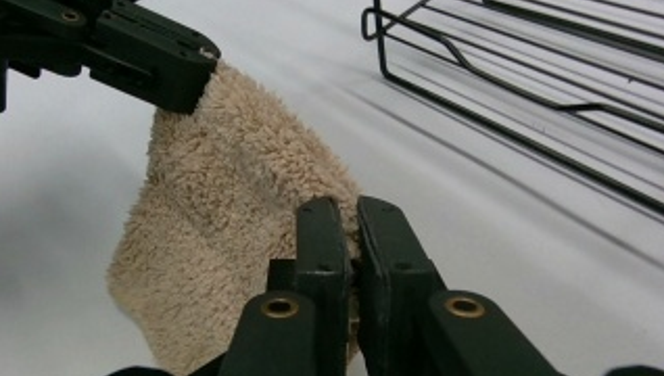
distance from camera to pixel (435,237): 22.1 cm
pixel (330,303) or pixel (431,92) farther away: Pixel (431,92)
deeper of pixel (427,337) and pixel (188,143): Pixel (188,143)
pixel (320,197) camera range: 11.1 cm
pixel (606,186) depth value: 22.5 cm
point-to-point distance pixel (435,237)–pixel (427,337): 15.7 cm
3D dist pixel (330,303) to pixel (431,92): 23.0 cm
